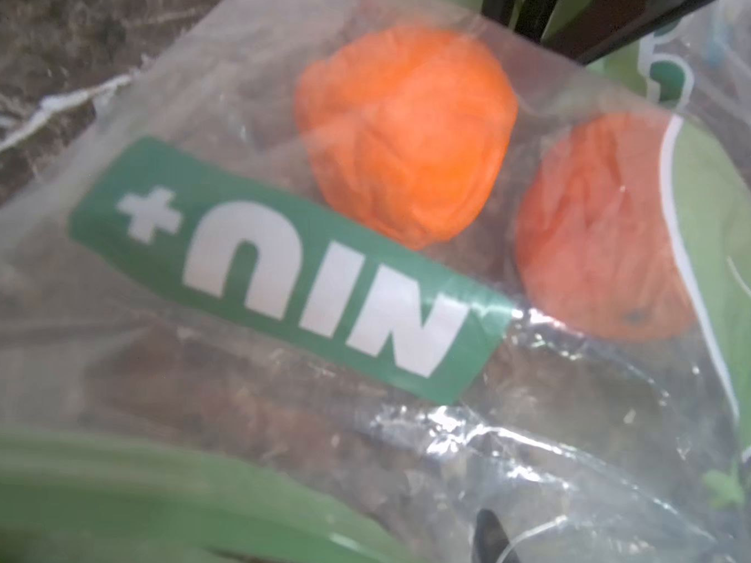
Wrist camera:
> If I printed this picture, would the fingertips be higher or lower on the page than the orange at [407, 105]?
Lower.
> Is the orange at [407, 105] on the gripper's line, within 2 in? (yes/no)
No.
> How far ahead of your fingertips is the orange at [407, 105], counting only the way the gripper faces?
58 mm.
